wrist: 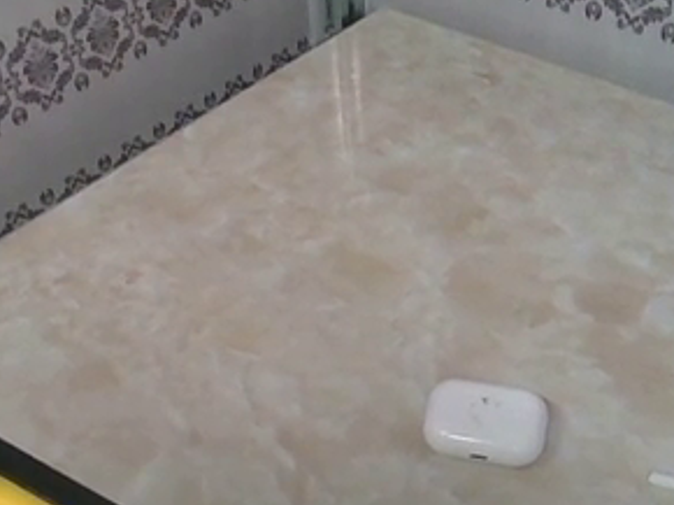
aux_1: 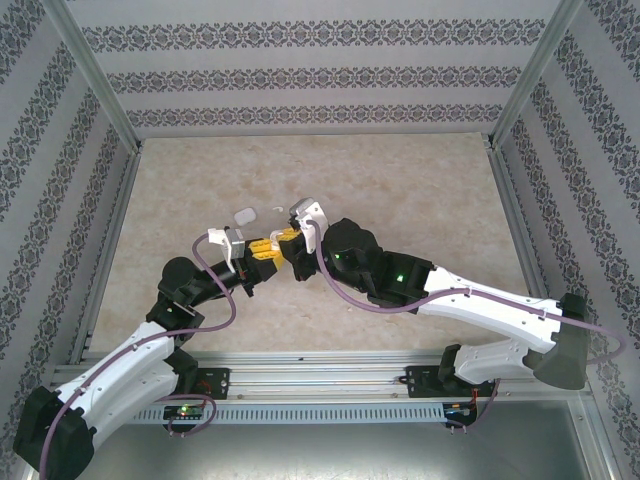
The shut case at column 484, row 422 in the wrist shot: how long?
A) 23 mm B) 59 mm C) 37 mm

B

